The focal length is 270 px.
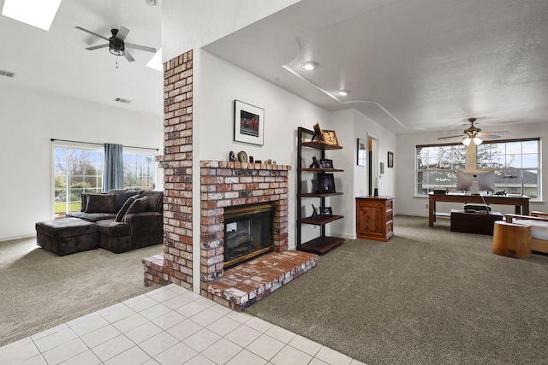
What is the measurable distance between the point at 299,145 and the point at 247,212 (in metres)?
1.39

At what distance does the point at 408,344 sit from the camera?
178cm

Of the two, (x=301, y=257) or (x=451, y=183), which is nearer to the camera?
(x=301, y=257)

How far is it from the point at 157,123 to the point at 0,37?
3.69 metres

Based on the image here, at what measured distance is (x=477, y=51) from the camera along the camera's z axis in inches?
108

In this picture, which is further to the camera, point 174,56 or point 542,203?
point 542,203

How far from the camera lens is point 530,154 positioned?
6.51 m

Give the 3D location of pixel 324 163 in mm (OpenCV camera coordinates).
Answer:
(785, -295, 4250)

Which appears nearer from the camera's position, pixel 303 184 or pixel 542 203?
pixel 303 184

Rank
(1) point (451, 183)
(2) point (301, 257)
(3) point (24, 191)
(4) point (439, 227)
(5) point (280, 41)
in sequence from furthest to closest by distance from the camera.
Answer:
(1) point (451, 183) → (4) point (439, 227) → (3) point (24, 191) → (2) point (301, 257) → (5) point (280, 41)

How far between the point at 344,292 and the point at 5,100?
6331mm

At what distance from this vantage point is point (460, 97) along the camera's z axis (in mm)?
4227

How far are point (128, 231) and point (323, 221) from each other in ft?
9.42

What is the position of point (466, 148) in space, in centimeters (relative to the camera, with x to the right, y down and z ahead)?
(504, -90, 711)

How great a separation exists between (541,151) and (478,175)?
2159mm

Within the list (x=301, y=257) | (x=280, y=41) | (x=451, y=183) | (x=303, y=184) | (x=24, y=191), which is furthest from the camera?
(x=451, y=183)

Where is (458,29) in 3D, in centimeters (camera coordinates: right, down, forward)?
(159, -132, 233)

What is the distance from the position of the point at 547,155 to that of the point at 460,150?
1682 mm

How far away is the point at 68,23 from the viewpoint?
332 centimetres

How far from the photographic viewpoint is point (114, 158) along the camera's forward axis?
20.3 feet

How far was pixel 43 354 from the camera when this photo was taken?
5.32ft

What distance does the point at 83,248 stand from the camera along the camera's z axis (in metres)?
3.98

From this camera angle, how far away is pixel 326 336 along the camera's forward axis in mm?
1855
